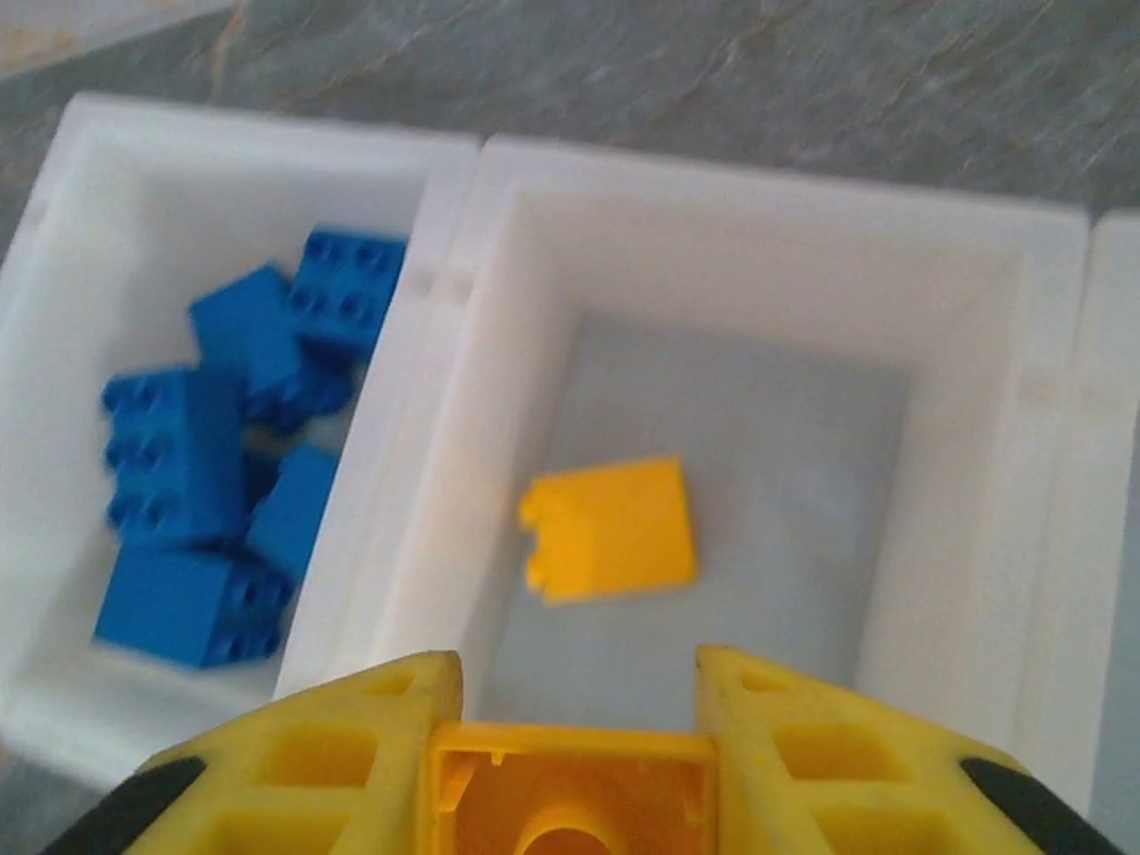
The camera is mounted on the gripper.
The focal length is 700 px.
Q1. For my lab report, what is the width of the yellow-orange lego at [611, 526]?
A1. roughly 3.9 cm

